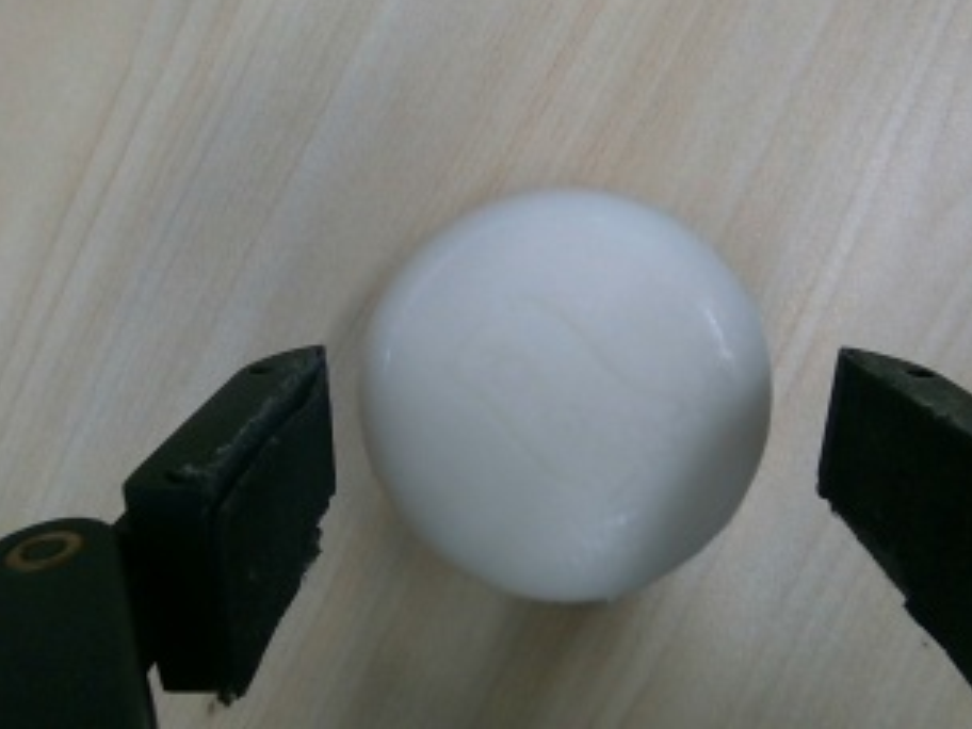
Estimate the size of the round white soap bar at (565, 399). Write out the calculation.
Real size ≈ 6.1 cm
Edges: (565, 193), (565, 599)
Size in the image = 599 - 193 = 406 px
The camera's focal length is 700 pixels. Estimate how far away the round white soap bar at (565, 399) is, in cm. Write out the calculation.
Distance = focal length × real size / size in the image = 700 × 6.1 / 406 = 10.5 cm
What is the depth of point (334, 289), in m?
0.139
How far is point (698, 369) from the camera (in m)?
0.102
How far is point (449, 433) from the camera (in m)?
0.102
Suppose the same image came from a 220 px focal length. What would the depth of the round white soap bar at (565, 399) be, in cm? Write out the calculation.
Distance = focal length × real size / size in the image = 220 × 6.1 / 406 = 3.3 cm
